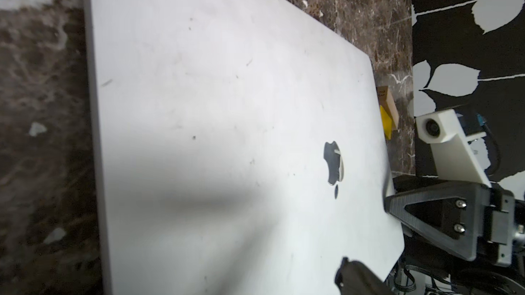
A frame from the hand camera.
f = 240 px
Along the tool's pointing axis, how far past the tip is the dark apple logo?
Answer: 3 inches.
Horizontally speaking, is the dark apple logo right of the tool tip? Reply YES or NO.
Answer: YES.
